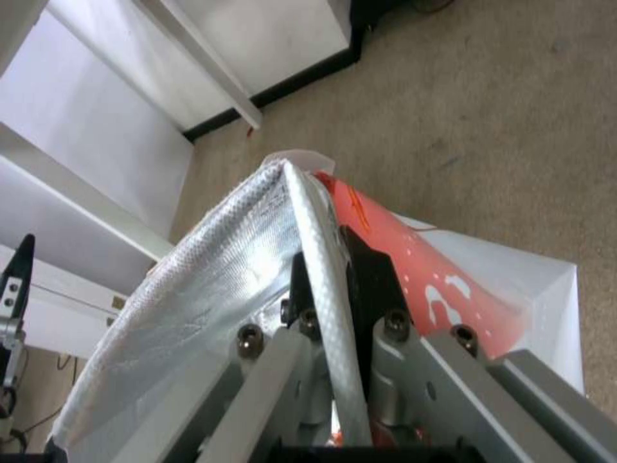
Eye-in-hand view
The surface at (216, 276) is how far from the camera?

Seen from the camera, the surface at (216, 276) lies at a depth of 5.5 inches.

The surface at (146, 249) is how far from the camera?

Seen from the camera, the surface at (146, 249) lies at a depth of 33.3 inches.

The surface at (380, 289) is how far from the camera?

Seen from the camera, the surface at (380, 289) lies at a depth of 4.2 inches.

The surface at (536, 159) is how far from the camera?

Seen from the camera, the surface at (536, 159) lies at a depth of 24.2 inches.

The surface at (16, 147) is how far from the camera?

Seen from the camera, the surface at (16, 147) lies at a depth of 24.9 inches.

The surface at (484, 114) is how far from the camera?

Seen from the camera, the surface at (484, 114) lies at a depth of 28.0 inches.

